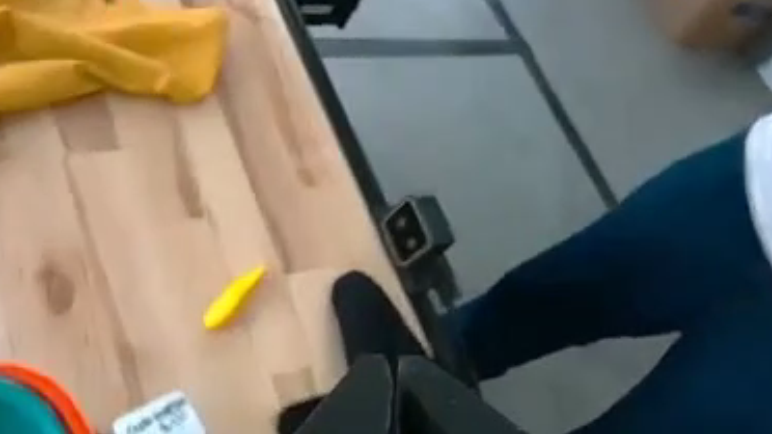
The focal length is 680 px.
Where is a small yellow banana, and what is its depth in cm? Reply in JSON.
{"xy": [221, 312], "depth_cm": 45.5}
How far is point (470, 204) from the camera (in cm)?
190.1
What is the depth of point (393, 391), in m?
0.091
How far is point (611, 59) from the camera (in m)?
2.614
